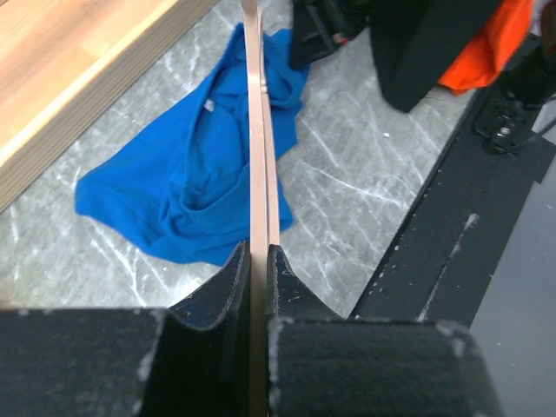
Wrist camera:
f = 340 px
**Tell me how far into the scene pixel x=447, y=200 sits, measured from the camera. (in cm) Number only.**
42.7

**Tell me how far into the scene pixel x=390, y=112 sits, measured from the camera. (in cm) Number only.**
45.9

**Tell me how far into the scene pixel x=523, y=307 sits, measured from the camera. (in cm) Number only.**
39.7

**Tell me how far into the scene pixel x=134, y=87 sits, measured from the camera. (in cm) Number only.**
44.8

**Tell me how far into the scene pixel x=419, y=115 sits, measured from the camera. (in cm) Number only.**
46.1

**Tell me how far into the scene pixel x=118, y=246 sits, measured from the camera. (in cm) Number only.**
39.1

